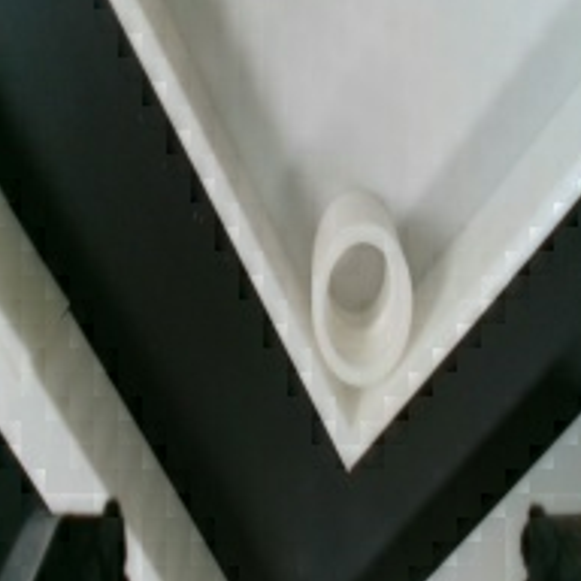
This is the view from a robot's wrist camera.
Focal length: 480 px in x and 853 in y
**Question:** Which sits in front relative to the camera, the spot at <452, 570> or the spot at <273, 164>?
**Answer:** spot at <273, 164>

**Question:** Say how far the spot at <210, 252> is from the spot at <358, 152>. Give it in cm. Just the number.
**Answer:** 6.0

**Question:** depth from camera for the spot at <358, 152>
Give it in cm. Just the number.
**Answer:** 17.4

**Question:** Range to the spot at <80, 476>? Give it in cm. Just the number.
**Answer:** 18.0

